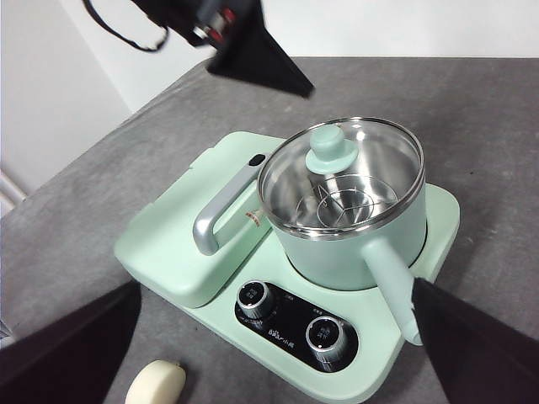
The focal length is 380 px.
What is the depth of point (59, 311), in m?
0.546
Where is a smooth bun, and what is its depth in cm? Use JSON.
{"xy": [156, 383], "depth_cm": 37.6}
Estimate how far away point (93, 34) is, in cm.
135.3
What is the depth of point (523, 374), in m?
0.074
